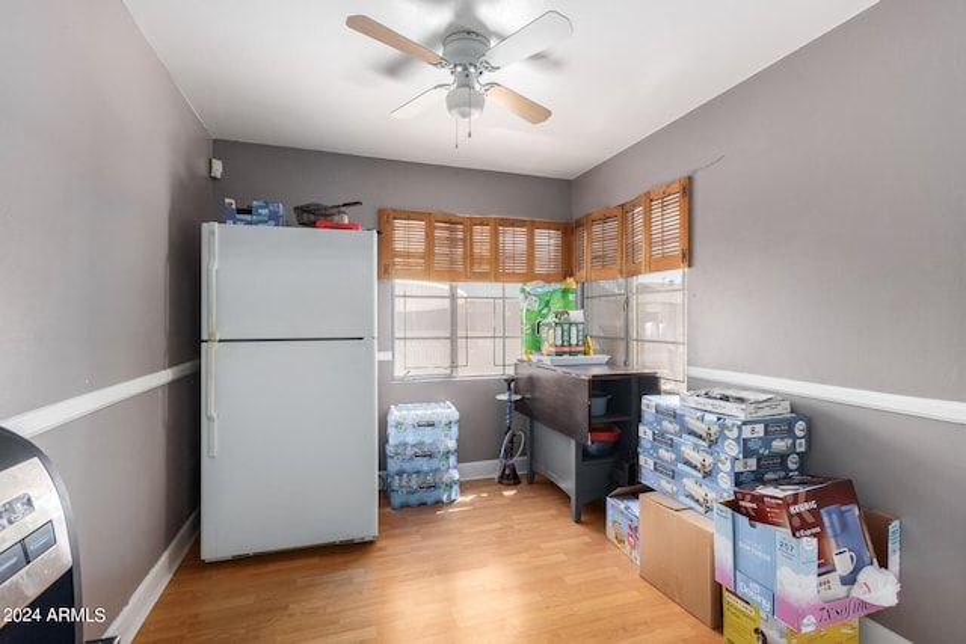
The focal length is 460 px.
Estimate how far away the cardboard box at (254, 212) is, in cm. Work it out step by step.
Endpoints: (222, 211), (285, 214)
Actual size ≈ 34.6 cm
Size in pixels = √((285 - 222)² + (214 - 211)²) = 63 px
Depth = focal length · actual size / size in pixels = 460 · 34.6 / 63 = 252.6 cm
